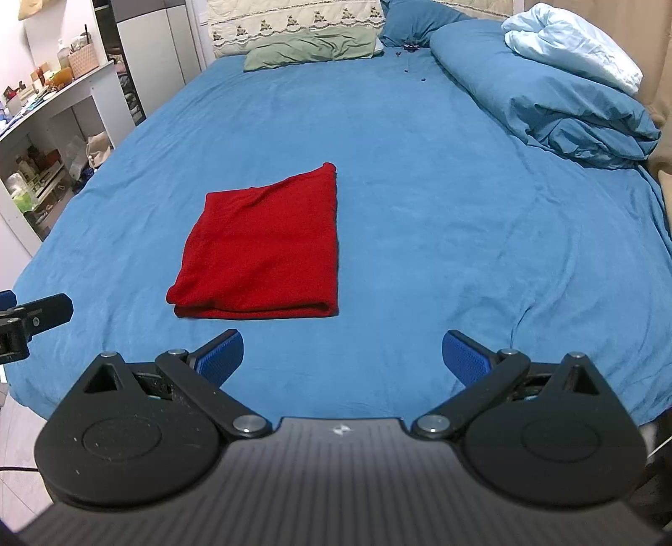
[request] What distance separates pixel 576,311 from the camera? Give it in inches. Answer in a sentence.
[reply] Seen from the camera, pixel 576,311 lies at a depth of 13.4 in.
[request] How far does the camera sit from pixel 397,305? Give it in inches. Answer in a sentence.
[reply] The camera is separated from pixel 397,305 by 14.9 in.
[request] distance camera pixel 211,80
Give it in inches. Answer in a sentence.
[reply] The distance from the camera to pixel 211,80 is 45.1 in.
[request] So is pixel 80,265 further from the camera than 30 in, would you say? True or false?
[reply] false
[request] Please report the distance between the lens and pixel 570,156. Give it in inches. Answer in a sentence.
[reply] Seen from the camera, pixel 570,156 lies at a depth of 22.2 in.
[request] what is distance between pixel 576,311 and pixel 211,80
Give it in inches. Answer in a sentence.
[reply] Pixel 576,311 and pixel 211,80 sit about 59.2 in from each other.
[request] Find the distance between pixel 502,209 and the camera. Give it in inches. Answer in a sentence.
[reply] In camera coordinates, pixel 502,209 has a depth of 18.7 in.
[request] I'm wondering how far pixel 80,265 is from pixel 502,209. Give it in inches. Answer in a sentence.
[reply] Going straight from pixel 502,209 to pixel 80,265 covers 31.6 in.
